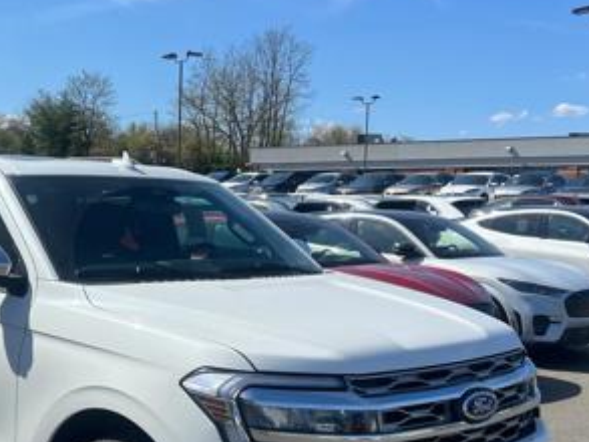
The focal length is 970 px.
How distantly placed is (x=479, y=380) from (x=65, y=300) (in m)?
1.64

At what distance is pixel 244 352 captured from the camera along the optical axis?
3285mm

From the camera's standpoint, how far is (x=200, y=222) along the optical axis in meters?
4.82

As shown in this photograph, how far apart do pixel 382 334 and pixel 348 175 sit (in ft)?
198

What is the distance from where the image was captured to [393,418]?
3.31 m

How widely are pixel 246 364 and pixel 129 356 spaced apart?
501mm

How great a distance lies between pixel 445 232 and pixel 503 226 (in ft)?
12.4

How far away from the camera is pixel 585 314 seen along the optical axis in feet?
34.8

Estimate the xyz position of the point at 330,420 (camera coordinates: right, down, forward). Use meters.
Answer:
(0.12, 0.66, 3.21)

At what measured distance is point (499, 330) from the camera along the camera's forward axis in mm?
4071

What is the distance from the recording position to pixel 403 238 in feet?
38.5

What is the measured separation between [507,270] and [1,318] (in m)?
7.81

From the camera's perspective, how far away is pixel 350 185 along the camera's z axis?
5394 centimetres

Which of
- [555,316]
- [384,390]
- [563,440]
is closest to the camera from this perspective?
[384,390]

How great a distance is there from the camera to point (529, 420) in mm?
4018

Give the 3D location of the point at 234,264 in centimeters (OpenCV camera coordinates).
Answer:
(-29, 21, 460)

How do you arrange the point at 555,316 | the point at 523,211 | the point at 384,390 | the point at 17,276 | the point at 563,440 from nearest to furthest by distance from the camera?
the point at 384,390
the point at 17,276
the point at 563,440
the point at 555,316
the point at 523,211

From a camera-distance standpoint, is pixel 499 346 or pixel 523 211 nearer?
pixel 499 346

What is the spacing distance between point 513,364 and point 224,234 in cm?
159

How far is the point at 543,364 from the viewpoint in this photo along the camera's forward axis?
420 inches

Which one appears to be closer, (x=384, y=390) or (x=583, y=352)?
(x=384, y=390)

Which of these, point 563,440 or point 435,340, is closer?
point 435,340

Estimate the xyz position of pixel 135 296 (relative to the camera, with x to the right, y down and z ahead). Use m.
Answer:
(-0.63, 0.30, 3.82)
